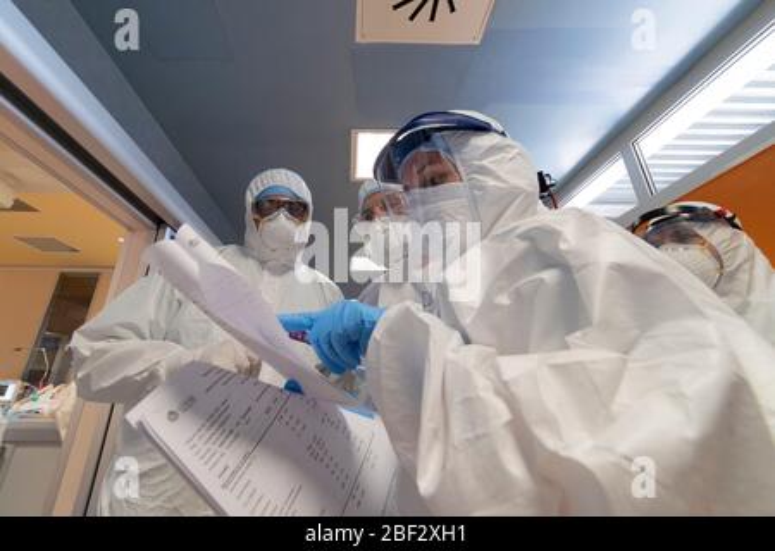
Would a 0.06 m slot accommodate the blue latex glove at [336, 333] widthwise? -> No
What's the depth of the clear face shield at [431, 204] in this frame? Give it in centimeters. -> Roughly 60.0 cm
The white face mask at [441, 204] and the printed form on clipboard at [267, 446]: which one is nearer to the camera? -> The printed form on clipboard
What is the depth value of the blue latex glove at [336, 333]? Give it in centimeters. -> Roughly 52.9 cm
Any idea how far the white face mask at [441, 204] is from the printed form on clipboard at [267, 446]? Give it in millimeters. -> Roughly 397 mm
